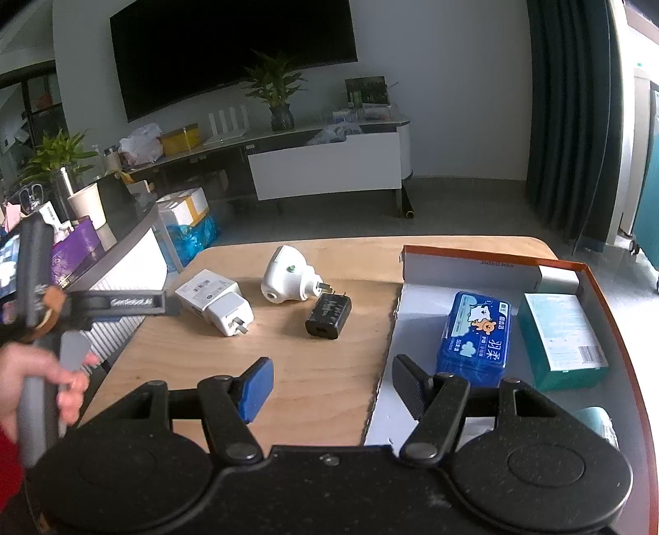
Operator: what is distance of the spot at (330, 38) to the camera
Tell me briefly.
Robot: Looks like 100.9 centimetres.
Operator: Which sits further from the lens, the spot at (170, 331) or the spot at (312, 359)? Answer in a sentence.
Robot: That's the spot at (170, 331).
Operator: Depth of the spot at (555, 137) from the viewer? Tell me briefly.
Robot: 86.7 centimetres, roughly.
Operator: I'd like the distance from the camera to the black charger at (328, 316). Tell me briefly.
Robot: Roughly 28.5 centimetres.
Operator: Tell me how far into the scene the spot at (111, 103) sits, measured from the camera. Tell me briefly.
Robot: Depth: 120.4 centimetres.
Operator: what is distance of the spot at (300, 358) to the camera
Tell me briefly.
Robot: Maybe 27.3 centimetres.
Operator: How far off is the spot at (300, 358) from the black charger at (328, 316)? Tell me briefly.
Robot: Around 4.7 centimetres.
